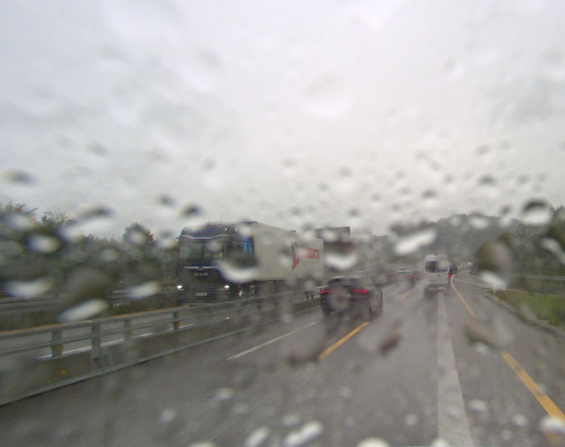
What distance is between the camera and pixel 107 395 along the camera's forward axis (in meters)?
8.71

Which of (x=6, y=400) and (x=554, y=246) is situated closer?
(x=6, y=400)

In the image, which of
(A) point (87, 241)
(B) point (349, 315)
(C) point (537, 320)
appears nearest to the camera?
(C) point (537, 320)

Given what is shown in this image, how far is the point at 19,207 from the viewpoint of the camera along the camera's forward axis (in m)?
53.2

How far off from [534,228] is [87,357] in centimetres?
6010

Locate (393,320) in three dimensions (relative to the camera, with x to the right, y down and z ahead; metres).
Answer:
(3.58, 3.08, 14.80)

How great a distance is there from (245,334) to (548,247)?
161 ft

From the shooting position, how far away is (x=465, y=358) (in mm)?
7423

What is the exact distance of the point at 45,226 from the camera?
57939 millimetres

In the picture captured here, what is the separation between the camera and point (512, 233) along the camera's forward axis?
64787 mm

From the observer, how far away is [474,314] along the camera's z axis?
1500 centimetres

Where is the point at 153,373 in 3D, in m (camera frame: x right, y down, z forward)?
(-2.09, 2.62, 9.08)

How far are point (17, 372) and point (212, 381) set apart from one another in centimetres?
383

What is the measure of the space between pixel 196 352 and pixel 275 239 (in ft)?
55.7

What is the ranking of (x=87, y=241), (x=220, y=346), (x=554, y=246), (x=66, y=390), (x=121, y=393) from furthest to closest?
(x=87, y=241) → (x=554, y=246) → (x=220, y=346) → (x=121, y=393) → (x=66, y=390)

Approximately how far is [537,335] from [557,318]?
2979mm

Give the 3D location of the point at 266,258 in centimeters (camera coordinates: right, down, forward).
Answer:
(-55, 182, 2574)

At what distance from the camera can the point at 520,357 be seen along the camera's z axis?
7.05 meters

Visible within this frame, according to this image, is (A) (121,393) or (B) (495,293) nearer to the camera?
(A) (121,393)

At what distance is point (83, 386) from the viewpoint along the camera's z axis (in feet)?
25.6

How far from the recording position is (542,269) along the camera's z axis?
169 feet

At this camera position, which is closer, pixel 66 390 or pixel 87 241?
pixel 66 390

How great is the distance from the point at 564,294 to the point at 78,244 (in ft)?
171
